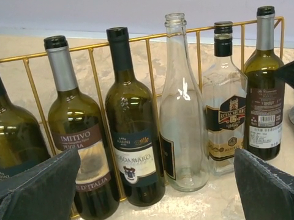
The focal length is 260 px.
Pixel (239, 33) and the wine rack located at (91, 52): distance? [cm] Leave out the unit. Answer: 46.7
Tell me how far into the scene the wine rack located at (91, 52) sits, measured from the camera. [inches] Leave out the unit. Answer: 14.9
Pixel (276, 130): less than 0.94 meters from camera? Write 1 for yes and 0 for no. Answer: 1
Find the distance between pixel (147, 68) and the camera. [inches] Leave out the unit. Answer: 24.5
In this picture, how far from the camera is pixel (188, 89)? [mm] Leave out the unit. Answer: 408
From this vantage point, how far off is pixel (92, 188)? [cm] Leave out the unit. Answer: 40.3
